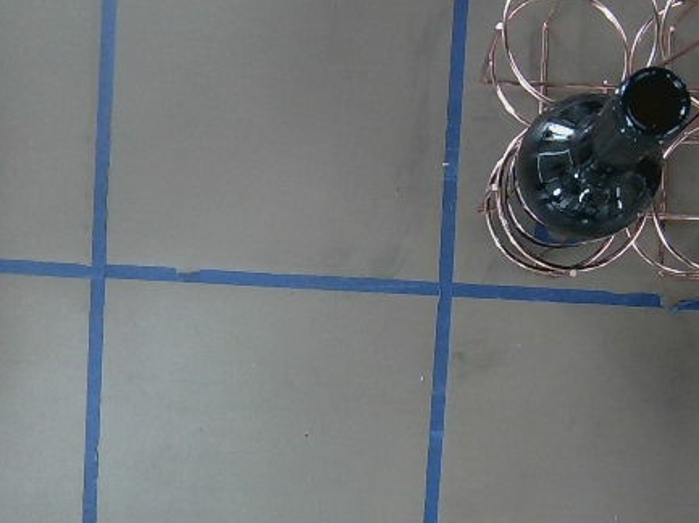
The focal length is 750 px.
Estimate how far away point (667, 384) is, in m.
0.536
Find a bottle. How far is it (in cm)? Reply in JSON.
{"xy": [590, 157], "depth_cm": 33.6}
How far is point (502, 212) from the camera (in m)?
0.421
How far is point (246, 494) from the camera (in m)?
0.536
